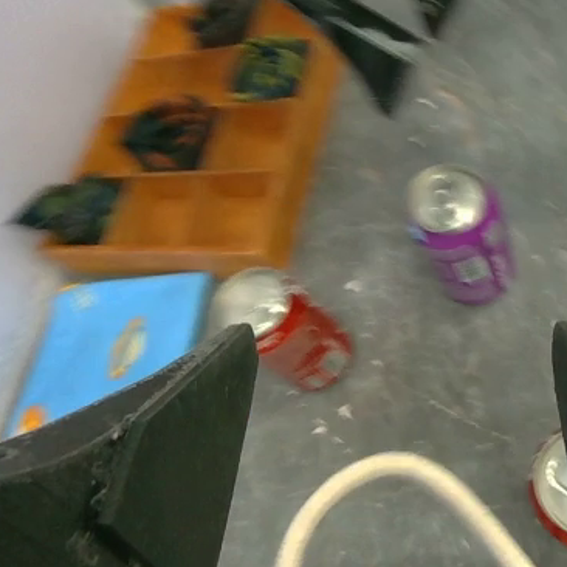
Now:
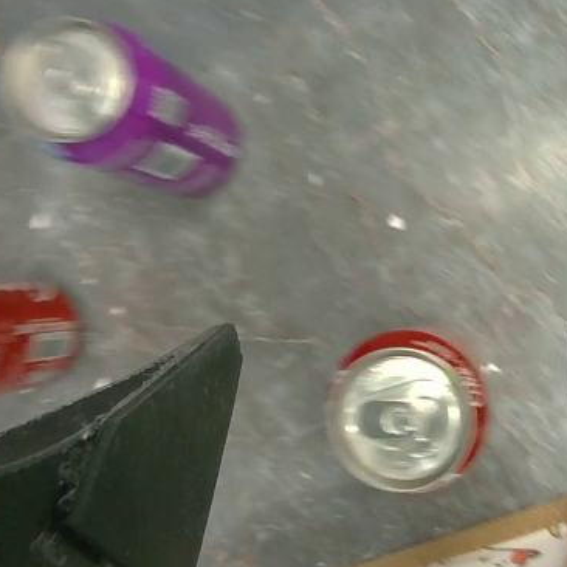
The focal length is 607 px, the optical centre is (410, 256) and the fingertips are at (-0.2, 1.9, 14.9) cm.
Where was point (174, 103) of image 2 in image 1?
[497, 234]
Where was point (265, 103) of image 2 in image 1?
[539, 262]
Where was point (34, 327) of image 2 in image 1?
[333, 345]
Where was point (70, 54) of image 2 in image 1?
[454, 186]
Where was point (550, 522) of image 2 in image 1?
out of view
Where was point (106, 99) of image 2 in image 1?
[464, 216]
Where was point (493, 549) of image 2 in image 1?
out of view
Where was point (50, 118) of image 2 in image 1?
[422, 216]
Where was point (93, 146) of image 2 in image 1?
[443, 240]
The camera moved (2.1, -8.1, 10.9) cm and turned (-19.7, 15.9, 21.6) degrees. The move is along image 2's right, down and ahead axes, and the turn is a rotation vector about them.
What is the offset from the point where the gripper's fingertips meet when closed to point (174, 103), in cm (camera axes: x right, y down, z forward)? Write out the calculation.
In image 1: (497, 234)
Lens distortion: small
With the camera's turn undone = (497, 234) rotated by (19.7, -15.9, -21.6) degrees = (273, 16)
Disparity in x = 273 - 174 = 99 px
Pixels from centre = 273 - 410 = -137 px
Depth = (focal length × move right - pixels from centre × move ahead) / disparity = (607 × 2.1 - (-137) × 10.9) / 99 = (1274.7 - (-1493.3)) / 99 = 2768 / 99 = 28.0 cm
Right of the camera ≈ -11.0 cm
Down from the camera ≈ -7.1 cm
Offset = (right, down, depth) - fingertips = (-11.0, -7.1, 28.0) - (-0.2, 1.9, 14.9) = (-10.8, -9.0, 13.1) cm
Between the fingers? no
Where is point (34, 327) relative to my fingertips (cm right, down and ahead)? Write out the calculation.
In image 1: (333, 345)
Lens distortion: small
With the camera's turn undone = (333, 345) rotated by (19.7, -15.9, -21.6) degrees = (155, 194)
Disparity in y = 194 - 327 = -133 px
Pixels from centre = 194 - 256 = -62 px
Depth = (focal length × move down - pixels from centre × move ahead) / disparity = (607 × (-8.1) - (-62) × 10.9) / (-133) = (-4916.7 - (-675.8)) / (-133) = -4240.9 / (-133) = 31.9 cm
Right of the camera ≈ -20.0 cm
Down from the camera ≈ 3.8 cm
Offset = (right, down, depth) - fingertips = (-20.0, 3.8, 31.9) - (-0.2, 1.9, 14.9) = (-19.8, 1.9, 17.0) cm
Between the fingers? no
